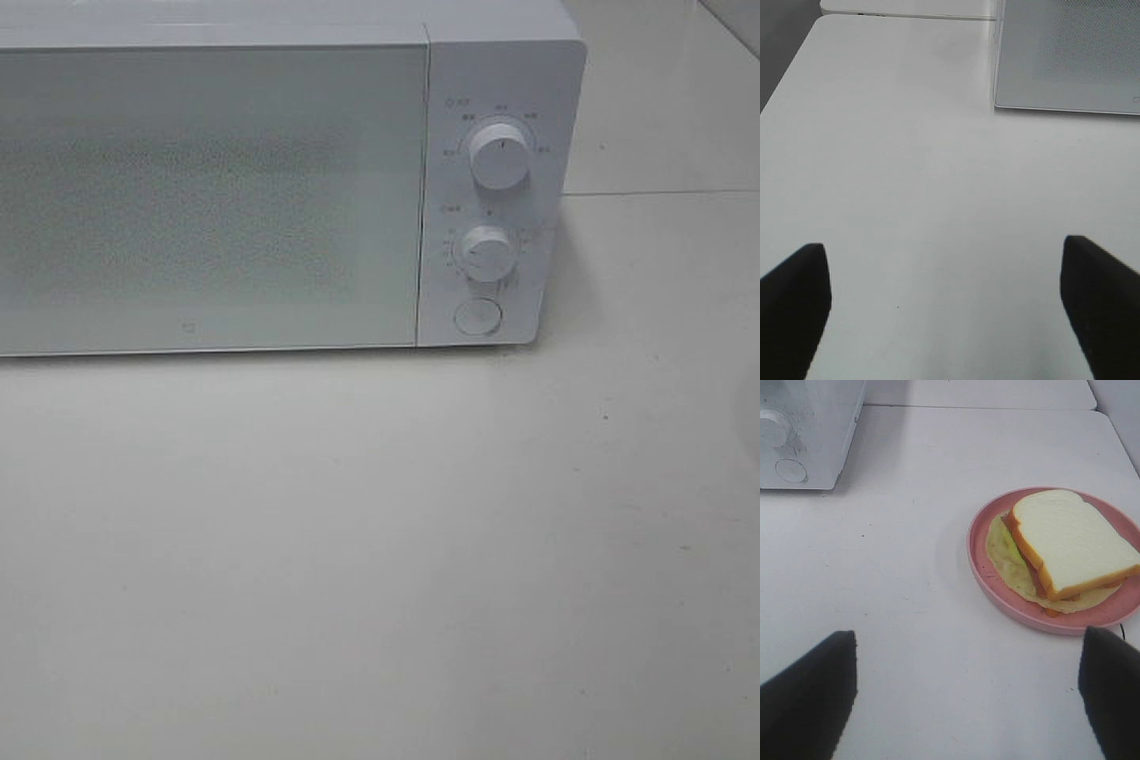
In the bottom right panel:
Distance between the spot at (x=960, y=537) and the sandwich seen at (x=1067, y=545) please
~116 mm

In terms of depth, which comes first from the camera: the sandwich seen at (x=1067, y=545) or the spot at (x=914, y=406)?
the sandwich seen at (x=1067, y=545)

What's the spatial distance between the spot at (x=914, y=406) and the spot at (x=925, y=629)?
~362 mm

Can you tell me whether the spot at (x=999, y=500) or the spot at (x=868, y=418) is closer to the camera?
the spot at (x=999, y=500)

How far off is the spot at (x=950, y=399) from the spot at (x=999, y=500)?
~251 mm

Is the distance from the camera to the spot at (x=968, y=591) greater than the distance to the spot at (x=950, y=399)?
no

